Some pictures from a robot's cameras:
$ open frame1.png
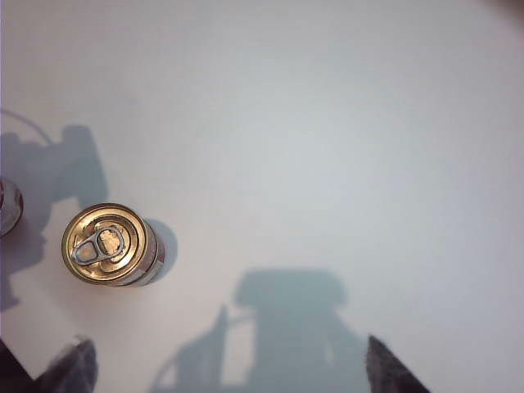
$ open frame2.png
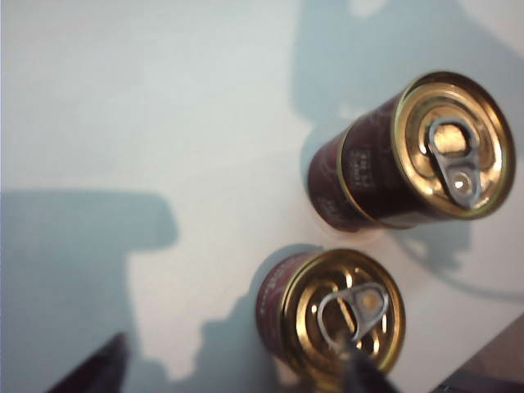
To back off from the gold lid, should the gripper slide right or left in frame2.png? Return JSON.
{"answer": "left"}

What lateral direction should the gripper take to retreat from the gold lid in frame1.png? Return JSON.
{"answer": "right"}

